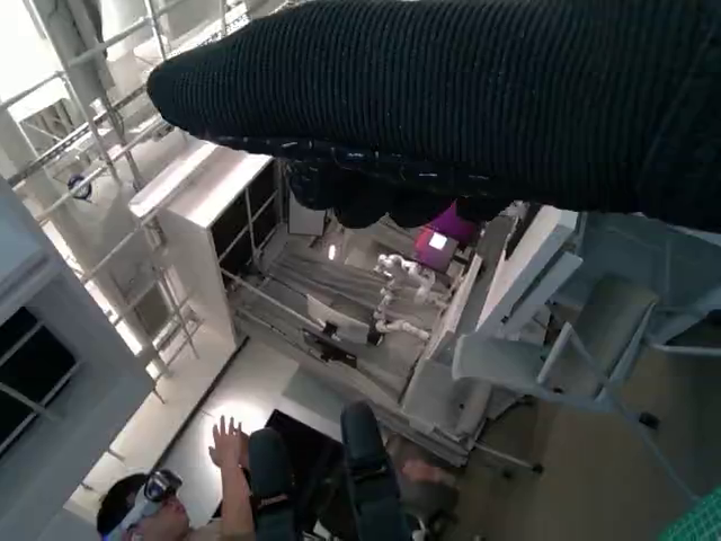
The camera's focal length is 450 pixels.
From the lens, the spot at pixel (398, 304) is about 483.8 centimeters away.
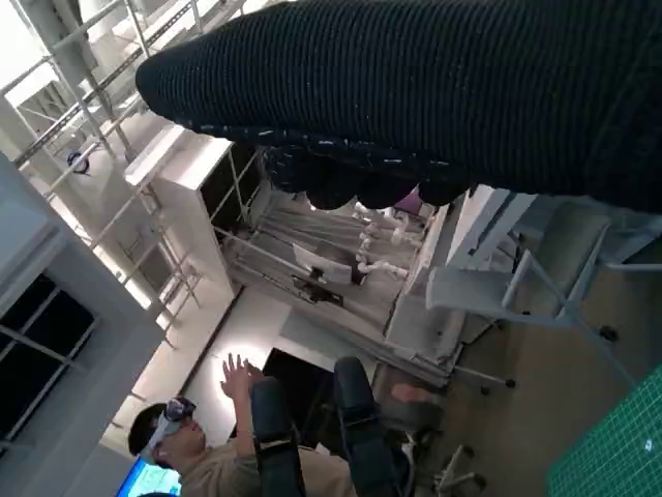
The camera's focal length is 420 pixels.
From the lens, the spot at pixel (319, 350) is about 467.4 centimeters away.
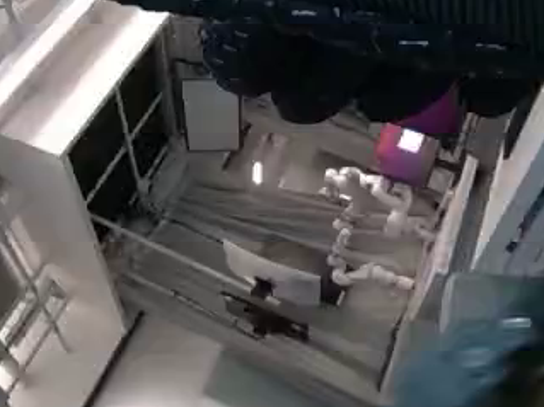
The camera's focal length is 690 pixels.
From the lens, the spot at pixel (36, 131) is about 333.2 centimeters away.
